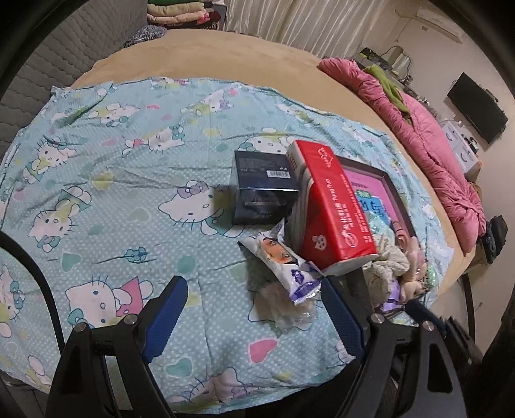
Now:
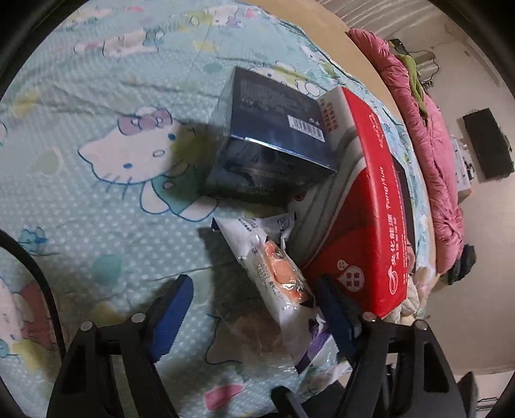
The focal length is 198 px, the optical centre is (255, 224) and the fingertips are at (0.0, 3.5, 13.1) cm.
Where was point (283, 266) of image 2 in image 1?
[275, 248]
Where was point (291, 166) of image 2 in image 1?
[275, 196]
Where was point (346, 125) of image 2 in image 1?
[300, 164]
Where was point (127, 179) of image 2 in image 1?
[192, 220]
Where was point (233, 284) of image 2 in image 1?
[260, 270]
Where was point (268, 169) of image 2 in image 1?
[264, 201]
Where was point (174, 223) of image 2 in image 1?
[221, 239]
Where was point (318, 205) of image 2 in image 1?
[298, 212]
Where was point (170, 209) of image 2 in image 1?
[218, 232]
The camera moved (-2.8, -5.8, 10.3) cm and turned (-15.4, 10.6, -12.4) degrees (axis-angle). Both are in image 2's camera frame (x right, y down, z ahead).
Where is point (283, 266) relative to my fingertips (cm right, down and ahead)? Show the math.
In image 1: (275, 248)
Lens distortion: small
With the camera's turn undone = (275, 248) rotated by (15.4, -10.6, 12.4) degrees = (238, 194)
Parallax in y = 194 - 266 = -72 px
Pixels from centre = 194 - 224 = -30 px
Depth = (focal length · move down - pixels from centre · move ahead) / parallax = (198 · (-5.8) - (-30) · 10.3) / (-72) = (-1148.4 - (-309)) / (-72) = -839.4 / (-72) = 11.7 cm
Right of the camera = (x - centre x) · depth / focal length = (283 - 255) · 11.7 / 198 = 1.7 cm
Down from the camera = (y - centre y) · depth / focal length = (266 - 224) · 11.7 / 198 = 2.5 cm
Offset = (right, down, depth) - fingertips = (1.7, 2.5, 11.7) - (0.0, 3.5, 13.1) = (1.7, -1.0, -1.4) cm
Would the fingertips close on that exact spot? maybe
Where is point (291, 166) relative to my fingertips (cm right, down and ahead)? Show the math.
In image 1: (275, 196)
Lens distortion: small
With the camera's turn undone = (275, 196) rotated by (15.4, -10.6, 12.4) degrees = (250, 140)
Parallax in x = 250 - 291 = -41 px
Pixels from centre = 250 - 255 = -5 px
Depth = (focal length · move right - pixels from centre · move ahead) / parallax = (198 · (-2.8) - (-5) · 10.3) / (-41) = (-554.4 - (-51.5)) / (-41) = -502.9 / (-41) = 12.3 cm
Right of the camera ≈ 2.3 cm
Down from the camera ≈ -3.7 cm
Offset = (right, down, depth) - fingertips = (2.3, -3.7, 12.3) - (0.0, 3.5, 13.1) = (2.3, -7.2, -0.8) cm
Would the fingertips close on that exact spot? no
